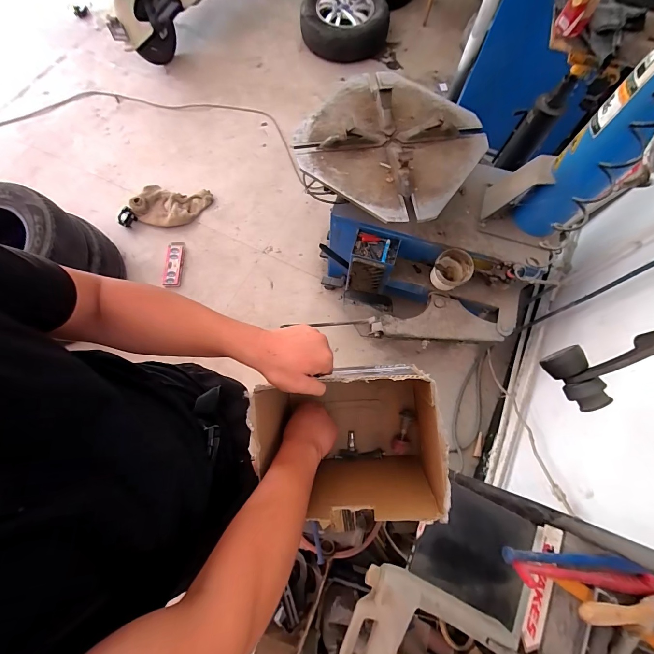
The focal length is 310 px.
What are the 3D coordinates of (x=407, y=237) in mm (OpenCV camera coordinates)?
(277, -305, 1065)

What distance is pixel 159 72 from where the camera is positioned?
1.67m

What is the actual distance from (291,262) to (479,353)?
3.246ft

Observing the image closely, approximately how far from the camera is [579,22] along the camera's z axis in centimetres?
81.2

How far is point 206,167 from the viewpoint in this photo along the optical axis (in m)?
1.62

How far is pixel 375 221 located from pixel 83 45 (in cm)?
197.1

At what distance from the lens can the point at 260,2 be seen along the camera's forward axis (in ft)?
6.08

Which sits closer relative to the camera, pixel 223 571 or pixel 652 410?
pixel 223 571

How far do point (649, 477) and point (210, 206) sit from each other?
1.80 meters

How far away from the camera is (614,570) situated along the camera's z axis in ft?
1.45

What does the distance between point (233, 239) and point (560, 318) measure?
1.46 m

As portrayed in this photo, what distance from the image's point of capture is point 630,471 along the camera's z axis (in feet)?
2.34

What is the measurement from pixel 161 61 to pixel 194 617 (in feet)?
7.81

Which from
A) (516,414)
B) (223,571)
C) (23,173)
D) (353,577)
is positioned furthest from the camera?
(23,173)

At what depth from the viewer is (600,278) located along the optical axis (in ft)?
3.57

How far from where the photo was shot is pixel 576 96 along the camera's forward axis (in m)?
1.01

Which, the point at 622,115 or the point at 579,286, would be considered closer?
the point at 622,115

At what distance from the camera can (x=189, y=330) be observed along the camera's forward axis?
1.282 ft

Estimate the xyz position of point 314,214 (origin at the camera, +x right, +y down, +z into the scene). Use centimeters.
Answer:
(-6.2, -56.8, 156.5)

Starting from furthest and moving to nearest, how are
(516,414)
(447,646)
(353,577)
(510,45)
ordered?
1. (510,45)
2. (516,414)
3. (353,577)
4. (447,646)

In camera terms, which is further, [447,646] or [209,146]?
[209,146]

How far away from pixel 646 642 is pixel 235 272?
1.56 meters

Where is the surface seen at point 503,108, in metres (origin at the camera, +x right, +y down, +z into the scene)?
(0.932, -1.155, 1.644)
